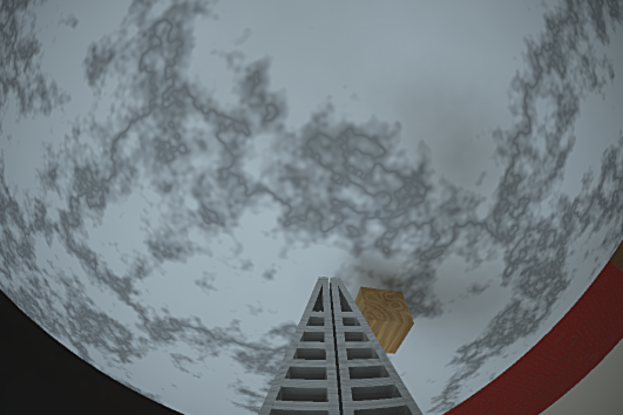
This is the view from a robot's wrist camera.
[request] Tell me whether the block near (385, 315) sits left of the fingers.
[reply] No
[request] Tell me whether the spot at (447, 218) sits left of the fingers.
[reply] No
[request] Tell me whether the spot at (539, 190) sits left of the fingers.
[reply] No
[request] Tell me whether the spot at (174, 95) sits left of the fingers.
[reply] Yes
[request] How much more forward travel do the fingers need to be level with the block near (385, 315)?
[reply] Estimated 1.6cm.
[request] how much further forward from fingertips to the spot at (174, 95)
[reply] 4.1cm in the pointing direction.
